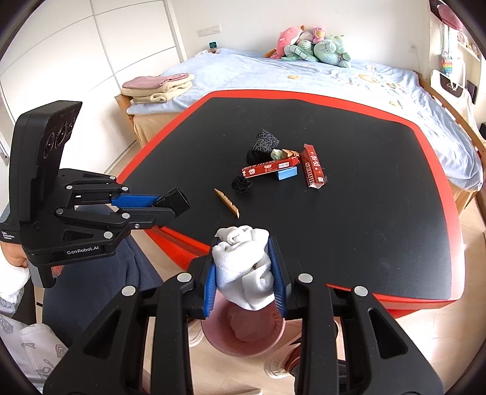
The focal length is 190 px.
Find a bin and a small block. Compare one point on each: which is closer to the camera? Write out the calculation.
Bin: at (243, 334), depth ≈ 49.3 cm
Small block: at (287, 175), depth ≈ 28.3 cm
Compare the depths: 28.3 < 49.3
Answer: small block
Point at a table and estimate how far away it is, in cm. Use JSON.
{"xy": [380, 213], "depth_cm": 21.8}
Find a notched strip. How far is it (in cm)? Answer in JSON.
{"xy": [227, 203], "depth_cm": 26.2}
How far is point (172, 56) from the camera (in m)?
1.447
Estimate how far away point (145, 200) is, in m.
0.167
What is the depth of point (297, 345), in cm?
38.0
